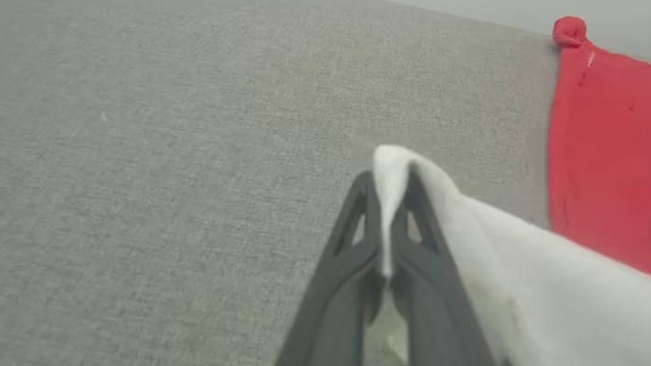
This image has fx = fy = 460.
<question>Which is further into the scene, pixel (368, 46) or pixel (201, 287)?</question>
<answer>pixel (368, 46)</answer>
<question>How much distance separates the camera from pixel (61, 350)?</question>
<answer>17.2 centimetres</answer>
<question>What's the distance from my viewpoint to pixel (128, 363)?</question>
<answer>16.9 centimetres</answer>
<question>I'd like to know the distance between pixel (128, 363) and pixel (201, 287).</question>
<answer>3.3 centimetres</answer>
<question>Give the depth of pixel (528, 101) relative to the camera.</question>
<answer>28.4 centimetres</answer>
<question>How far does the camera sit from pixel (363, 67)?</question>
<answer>30.1 centimetres</answer>
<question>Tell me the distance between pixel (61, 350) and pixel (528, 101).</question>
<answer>27.2 centimetres</answer>
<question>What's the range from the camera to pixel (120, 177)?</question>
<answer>22.1 centimetres</answer>
